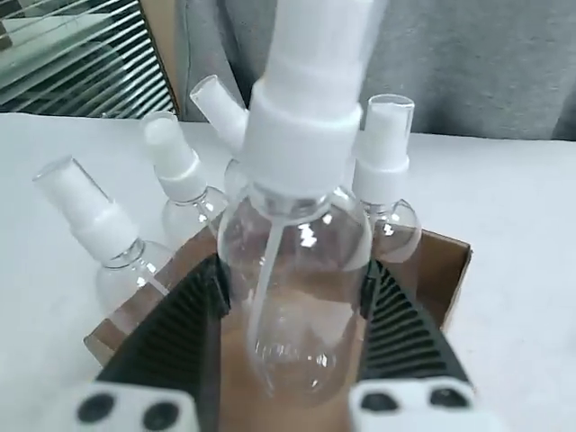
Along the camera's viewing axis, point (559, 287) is 27.7 centimeters out.
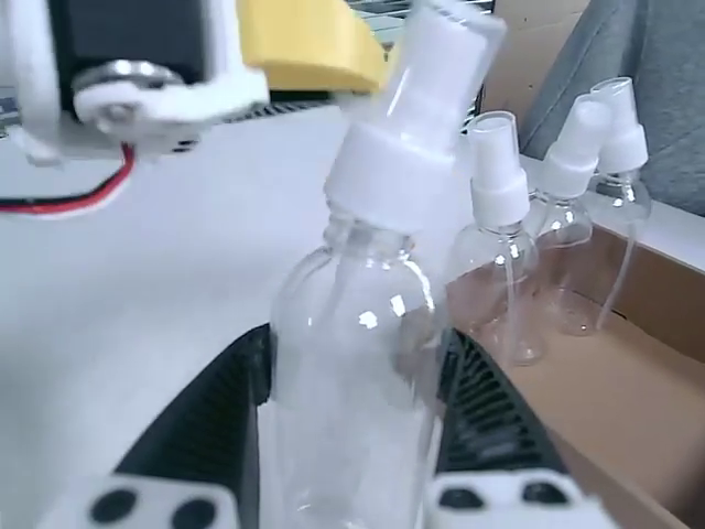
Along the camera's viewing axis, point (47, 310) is 33.3 centimeters out.
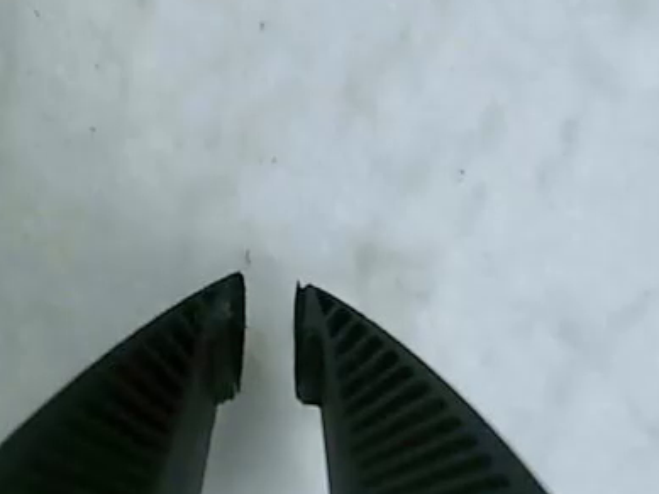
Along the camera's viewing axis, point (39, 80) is 16.5 centimeters out.
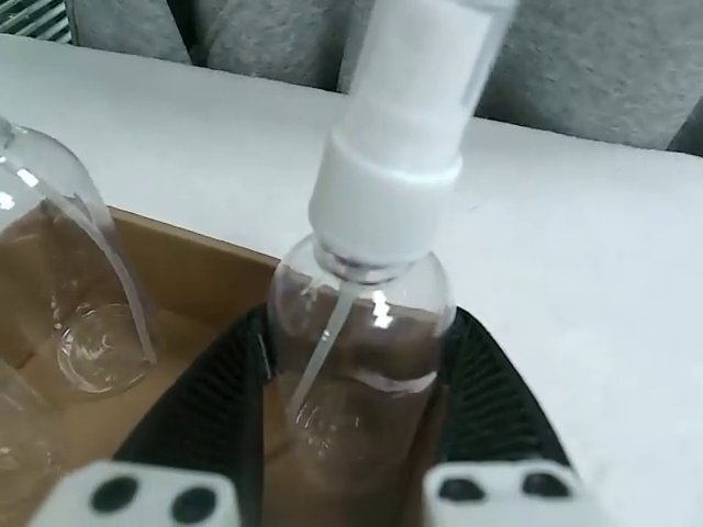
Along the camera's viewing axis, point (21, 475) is 16.2 centimeters out.
